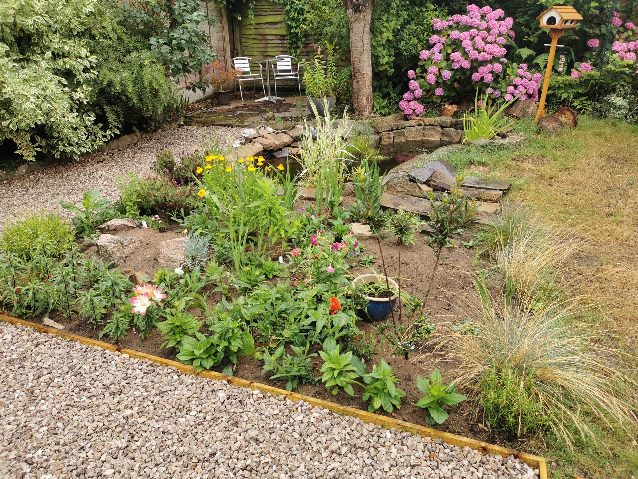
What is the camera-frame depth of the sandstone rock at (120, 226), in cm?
351.2
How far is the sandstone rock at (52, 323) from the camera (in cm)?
261.1
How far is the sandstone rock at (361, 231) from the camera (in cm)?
354.9
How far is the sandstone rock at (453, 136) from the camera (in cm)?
677.7
